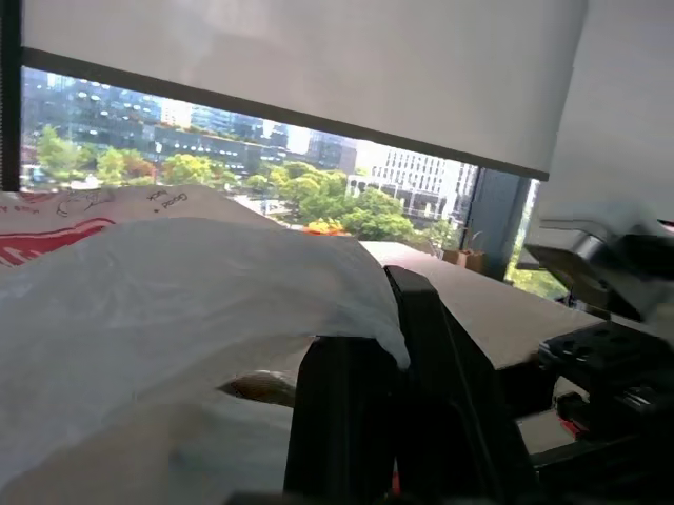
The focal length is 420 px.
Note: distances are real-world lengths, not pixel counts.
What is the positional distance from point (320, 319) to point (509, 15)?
1031 mm

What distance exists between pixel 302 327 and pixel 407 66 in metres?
0.836

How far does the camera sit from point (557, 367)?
13.8cm

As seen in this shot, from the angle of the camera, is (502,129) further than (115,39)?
Yes

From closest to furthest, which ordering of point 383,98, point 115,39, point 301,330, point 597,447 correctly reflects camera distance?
1. point 301,330
2. point 597,447
3. point 115,39
4. point 383,98

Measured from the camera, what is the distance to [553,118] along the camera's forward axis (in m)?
1.019

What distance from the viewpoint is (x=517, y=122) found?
0.969 m

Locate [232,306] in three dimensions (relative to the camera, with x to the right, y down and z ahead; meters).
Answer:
(-0.019, 0.010, 0.076)

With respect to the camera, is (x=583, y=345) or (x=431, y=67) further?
(x=431, y=67)

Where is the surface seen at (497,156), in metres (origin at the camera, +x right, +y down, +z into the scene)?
(0.365, -0.224, 0.965)

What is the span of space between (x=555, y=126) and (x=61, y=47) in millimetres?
1020

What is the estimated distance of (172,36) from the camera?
600 millimetres

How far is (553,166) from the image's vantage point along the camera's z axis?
104.6 centimetres

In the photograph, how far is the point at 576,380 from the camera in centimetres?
14.0

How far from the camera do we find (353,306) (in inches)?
2.78

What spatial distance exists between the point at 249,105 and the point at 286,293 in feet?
2.182

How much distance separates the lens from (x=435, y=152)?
2.912 feet

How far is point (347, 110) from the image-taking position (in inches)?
30.30

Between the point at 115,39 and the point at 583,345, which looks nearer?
the point at 583,345

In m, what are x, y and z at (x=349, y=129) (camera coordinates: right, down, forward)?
(0.019, -0.231, 0.783)

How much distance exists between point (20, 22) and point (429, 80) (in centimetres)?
65.8

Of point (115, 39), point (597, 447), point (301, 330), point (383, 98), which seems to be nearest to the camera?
point (301, 330)
